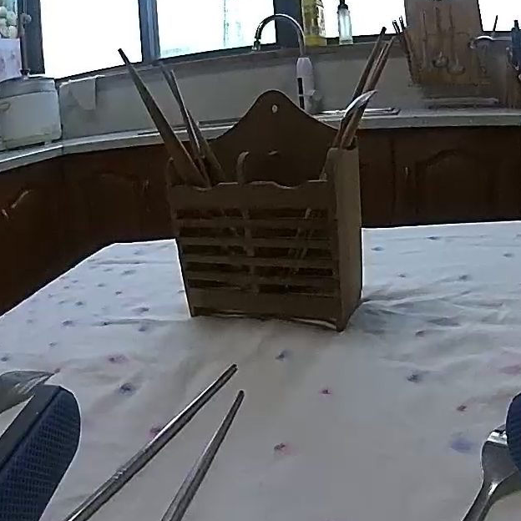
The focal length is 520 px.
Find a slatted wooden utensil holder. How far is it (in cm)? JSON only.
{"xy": [267, 242], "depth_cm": 40.1}
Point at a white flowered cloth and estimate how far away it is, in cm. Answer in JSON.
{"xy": [341, 479], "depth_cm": 23.3}
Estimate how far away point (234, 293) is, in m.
0.427
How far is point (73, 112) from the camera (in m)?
2.115
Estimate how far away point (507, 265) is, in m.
0.486
